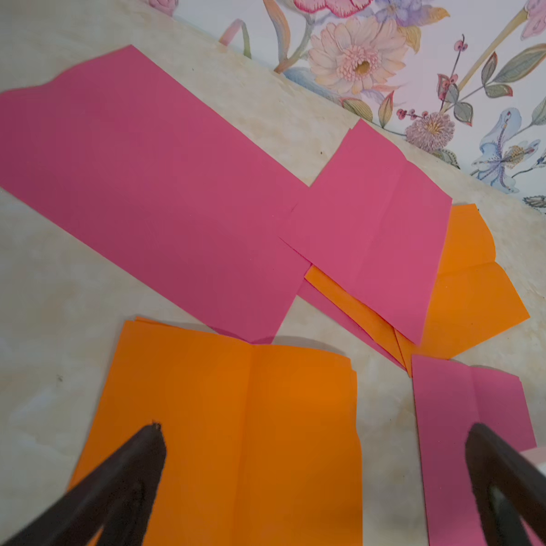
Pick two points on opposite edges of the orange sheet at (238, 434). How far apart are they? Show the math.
Real size ≈ 20.6 cm
Edge pixels: (89, 434), (356, 434)
Size in pixels = 356 - 89 = 267 px
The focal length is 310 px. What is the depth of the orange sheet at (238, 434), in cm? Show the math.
Distance = focal length * real size / size in pixels = 310 * 20.6 / 267 = 23.9 cm
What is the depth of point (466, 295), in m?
0.463
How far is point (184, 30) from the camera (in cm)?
39.8
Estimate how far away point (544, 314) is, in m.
0.557
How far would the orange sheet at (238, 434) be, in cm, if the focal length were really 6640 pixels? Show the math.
Distance = focal length * real size / size in pixels = 6640 * 20.6 / 267 = 512.3 cm
